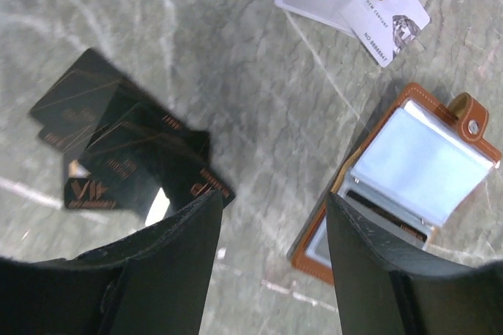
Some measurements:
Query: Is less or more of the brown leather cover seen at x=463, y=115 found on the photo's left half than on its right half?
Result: less
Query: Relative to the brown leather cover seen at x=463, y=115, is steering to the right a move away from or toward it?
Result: toward
